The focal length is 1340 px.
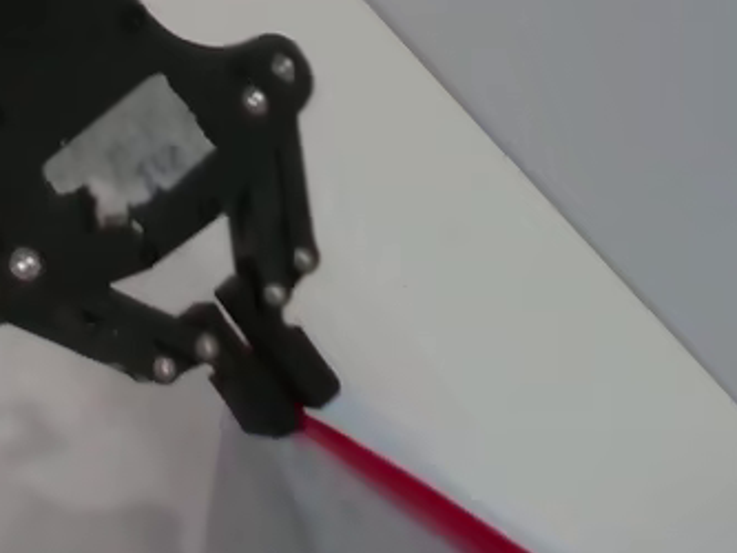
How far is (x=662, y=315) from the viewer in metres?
0.529

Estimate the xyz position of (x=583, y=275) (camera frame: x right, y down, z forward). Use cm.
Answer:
(8.5, 0.0, 52.9)

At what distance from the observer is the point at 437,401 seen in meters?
0.447

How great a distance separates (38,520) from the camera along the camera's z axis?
35.6cm

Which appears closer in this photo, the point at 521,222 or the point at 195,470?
the point at 195,470

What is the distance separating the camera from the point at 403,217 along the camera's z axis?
1.668 feet

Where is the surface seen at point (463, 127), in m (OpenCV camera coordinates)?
(0.041, -0.064, 0.569)

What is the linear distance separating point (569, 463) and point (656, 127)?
0.139m

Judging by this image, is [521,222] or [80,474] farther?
[521,222]

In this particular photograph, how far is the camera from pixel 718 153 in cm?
49.1

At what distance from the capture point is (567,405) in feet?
1.545

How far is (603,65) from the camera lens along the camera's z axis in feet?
1.711

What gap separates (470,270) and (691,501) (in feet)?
0.376

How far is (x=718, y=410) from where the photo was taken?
1.655 feet

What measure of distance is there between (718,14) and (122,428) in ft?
0.836

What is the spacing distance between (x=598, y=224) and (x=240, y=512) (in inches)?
8.84

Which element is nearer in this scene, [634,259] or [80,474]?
[80,474]

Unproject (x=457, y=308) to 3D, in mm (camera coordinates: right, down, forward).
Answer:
(32, 12, 484)

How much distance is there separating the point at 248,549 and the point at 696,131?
236 millimetres

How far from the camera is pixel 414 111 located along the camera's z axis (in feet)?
1.844

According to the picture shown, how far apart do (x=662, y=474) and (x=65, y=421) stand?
209mm
